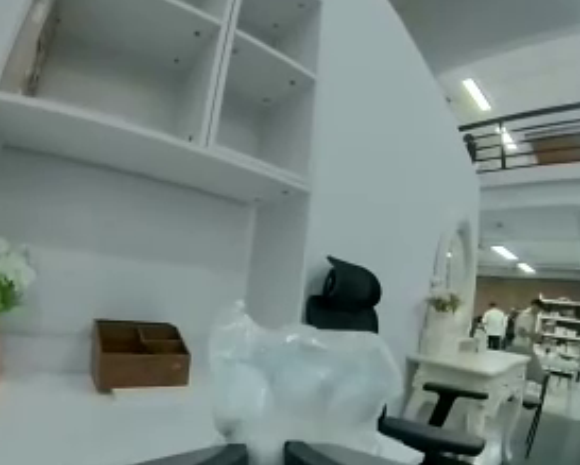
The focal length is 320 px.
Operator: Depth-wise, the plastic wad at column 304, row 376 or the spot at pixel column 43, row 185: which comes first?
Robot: It's the plastic wad at column 304, row 376.
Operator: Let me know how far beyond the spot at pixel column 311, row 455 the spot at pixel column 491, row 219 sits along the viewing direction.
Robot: The gap is 448 centimetres.
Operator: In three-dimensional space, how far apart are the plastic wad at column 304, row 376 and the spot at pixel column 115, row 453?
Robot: Somewhere around 38 centimetres.
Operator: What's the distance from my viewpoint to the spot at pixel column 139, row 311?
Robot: It's 71 centimetres away.
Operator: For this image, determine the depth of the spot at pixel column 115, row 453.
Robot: Estimated at 32 centimetres.
